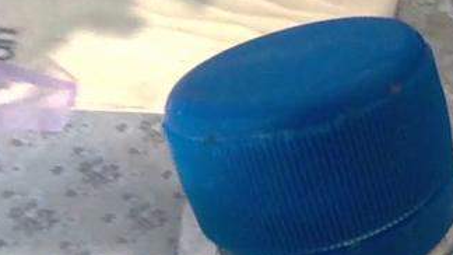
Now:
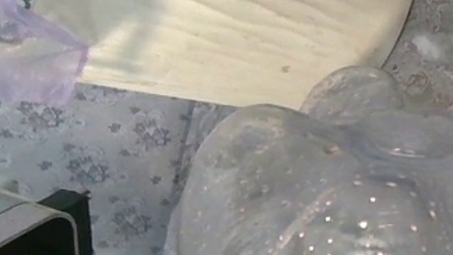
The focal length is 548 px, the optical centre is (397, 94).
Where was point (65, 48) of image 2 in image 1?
[51, 89]
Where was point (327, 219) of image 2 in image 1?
moved
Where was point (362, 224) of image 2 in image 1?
moved
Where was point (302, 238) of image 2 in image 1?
moved
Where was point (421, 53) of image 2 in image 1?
hidden
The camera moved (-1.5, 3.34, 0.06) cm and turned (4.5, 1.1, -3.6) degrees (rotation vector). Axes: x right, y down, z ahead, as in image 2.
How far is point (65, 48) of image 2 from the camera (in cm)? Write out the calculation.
Match in image 1: (51, 89)
Lens distortion: small
Corrected for the turn = (51, 89) rotated by (-4.5, -1.1, 3.6) degrees = (35, 110)
Disparity in y = 110 - 48 = 62 px
Pixels from centre = 110 - 94 = 16 px
Depth = (focal length * move down - pixels from centre * move ahead) / disparity = (548 * 3.34 - 16 * 0.06) / 62 = (1830.32 - 0.96) / 62 = 1829.36 / 62 = 29.5 cm
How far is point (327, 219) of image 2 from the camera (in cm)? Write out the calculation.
Match in image 1: it moved, so can't triangulate
Estimated depth ~ 6.1 cm
